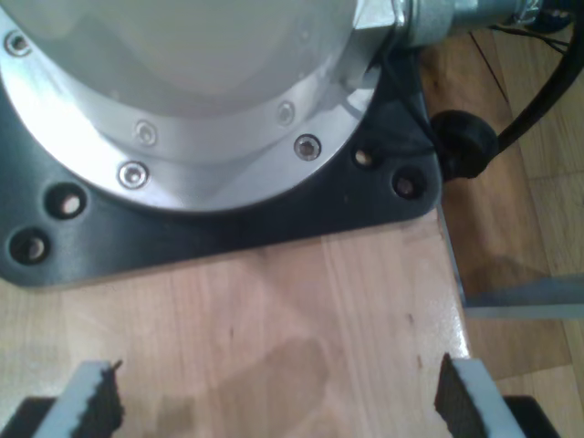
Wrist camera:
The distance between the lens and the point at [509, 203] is 110.2 cm.
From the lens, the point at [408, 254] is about 19.4 cm away.
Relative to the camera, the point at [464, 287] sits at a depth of 106.8 cm.
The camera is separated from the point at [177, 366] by 17.9 cm.
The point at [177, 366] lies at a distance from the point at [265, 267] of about 4.2 cm.
